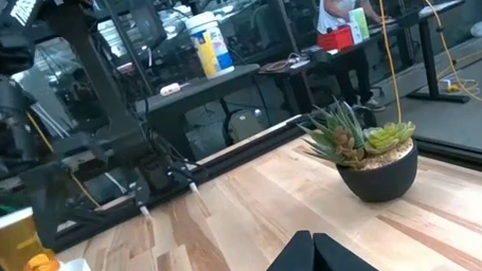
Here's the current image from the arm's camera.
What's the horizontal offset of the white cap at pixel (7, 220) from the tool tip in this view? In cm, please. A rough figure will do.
Left 26 centimetres.
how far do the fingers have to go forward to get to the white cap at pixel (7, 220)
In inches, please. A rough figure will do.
7 inches.
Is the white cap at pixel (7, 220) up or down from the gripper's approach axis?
Down.
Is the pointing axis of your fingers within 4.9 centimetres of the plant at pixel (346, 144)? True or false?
False.
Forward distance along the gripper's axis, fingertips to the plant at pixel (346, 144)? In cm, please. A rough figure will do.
31 centimetres.
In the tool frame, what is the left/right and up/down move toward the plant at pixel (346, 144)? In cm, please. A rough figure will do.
Right 7 centimetres and down 4 centimetres.
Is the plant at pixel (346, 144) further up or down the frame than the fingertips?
Up.
